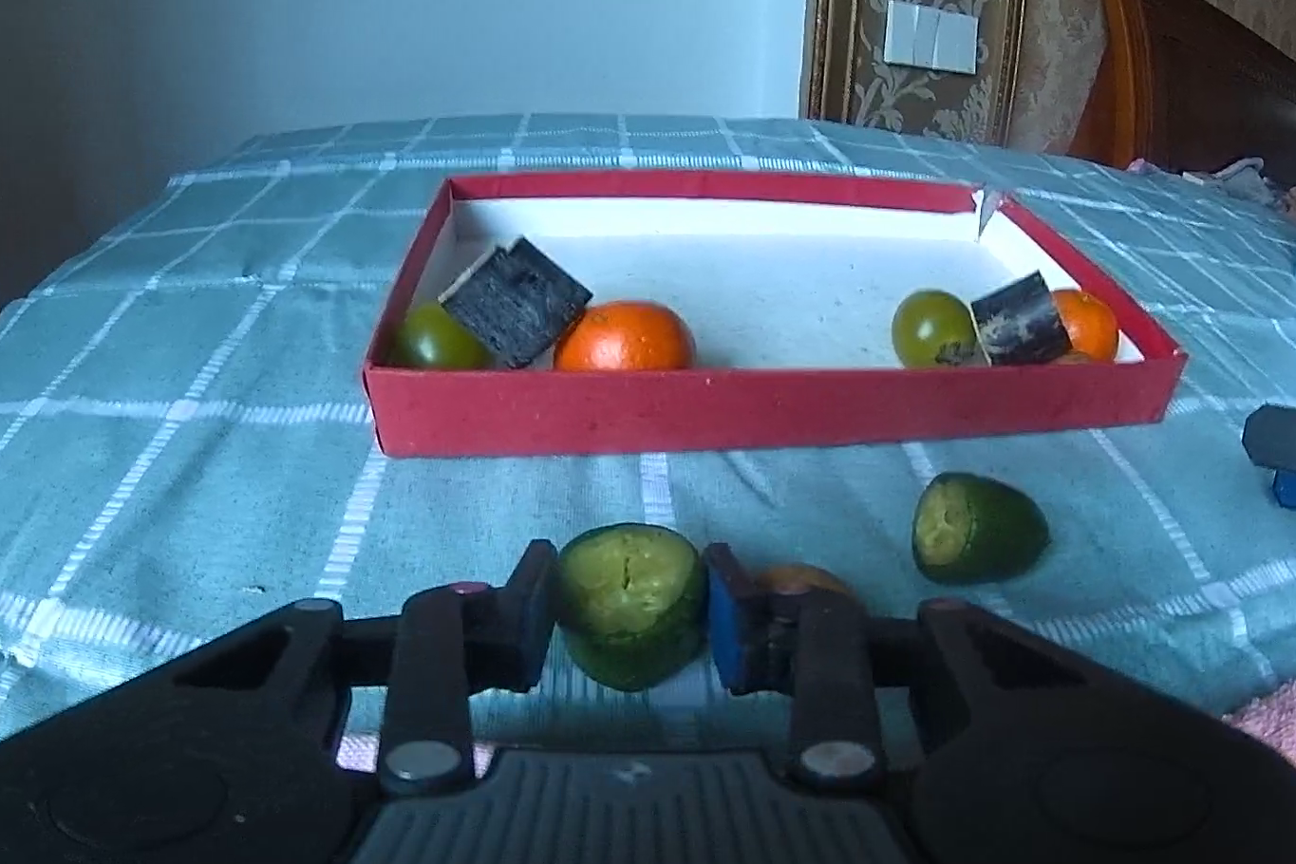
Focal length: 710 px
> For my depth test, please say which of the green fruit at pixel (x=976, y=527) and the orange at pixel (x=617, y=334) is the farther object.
the orange
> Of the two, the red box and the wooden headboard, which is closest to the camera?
the red box
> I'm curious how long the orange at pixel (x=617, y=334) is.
0.039 meters
